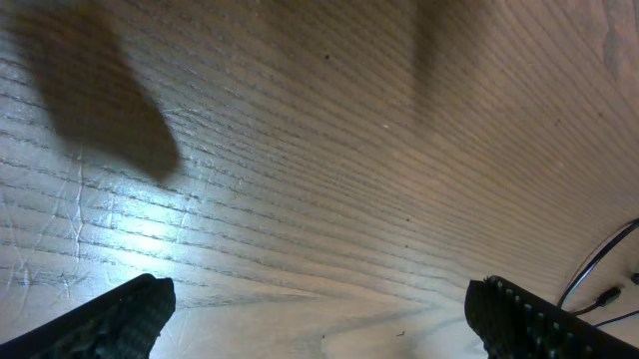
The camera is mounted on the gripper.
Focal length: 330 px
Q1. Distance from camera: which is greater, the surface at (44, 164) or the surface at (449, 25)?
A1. surface at (449, 25)

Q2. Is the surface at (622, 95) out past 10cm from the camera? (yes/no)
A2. Yes.

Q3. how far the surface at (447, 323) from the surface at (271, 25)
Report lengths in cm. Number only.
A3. 25.9

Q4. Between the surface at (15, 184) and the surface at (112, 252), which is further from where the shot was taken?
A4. surface at (112, 252)

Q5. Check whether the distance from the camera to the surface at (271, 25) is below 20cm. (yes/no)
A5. Yes.

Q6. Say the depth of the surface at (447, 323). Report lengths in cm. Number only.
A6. 26.1

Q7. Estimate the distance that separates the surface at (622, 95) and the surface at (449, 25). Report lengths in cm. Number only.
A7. 15.1

